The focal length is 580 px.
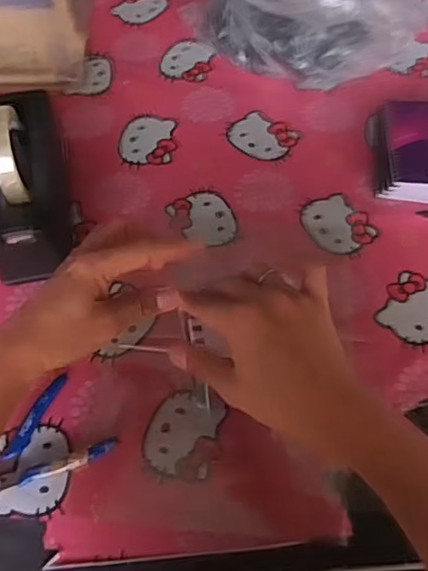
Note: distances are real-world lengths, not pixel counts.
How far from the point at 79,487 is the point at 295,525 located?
19.8 cm

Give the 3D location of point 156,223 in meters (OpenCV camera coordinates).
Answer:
(-0.068, -0.074, 0.675)

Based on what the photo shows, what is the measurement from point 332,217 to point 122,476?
1.176ft

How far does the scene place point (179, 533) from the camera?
53.1 centimetres

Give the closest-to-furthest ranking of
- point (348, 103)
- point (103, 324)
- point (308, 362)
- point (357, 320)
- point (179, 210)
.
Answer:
1. point (308, 362)
2. point (103, 324)
3. point (357, 320)
4. point (179, 210)
5. point (348, 103)

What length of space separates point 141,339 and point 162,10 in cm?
54.4

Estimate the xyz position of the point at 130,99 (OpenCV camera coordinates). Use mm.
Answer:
(-112, -249, 761)

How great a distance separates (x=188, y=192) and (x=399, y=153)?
0.259 m

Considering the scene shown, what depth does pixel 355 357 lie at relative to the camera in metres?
0.604

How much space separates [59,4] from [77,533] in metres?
0.813

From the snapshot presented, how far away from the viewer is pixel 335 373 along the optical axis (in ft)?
1.163

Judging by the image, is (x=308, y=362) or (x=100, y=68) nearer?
(x=308, y=362)

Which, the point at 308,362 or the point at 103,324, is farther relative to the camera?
the point at 103,324

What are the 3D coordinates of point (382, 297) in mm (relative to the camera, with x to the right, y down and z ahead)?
(185, 13, 631)

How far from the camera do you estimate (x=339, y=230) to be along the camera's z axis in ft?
2.181

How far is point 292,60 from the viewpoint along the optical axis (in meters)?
0.737

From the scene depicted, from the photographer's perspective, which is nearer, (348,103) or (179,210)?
(179,210)

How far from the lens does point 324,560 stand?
0.521 meters

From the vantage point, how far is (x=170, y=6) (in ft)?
2.848

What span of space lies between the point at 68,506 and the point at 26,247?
24.7 cm

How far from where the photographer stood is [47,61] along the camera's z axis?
3.258 ft

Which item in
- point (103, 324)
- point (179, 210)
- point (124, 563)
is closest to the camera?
point (103, 324)

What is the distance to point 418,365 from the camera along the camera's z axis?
59.5cm
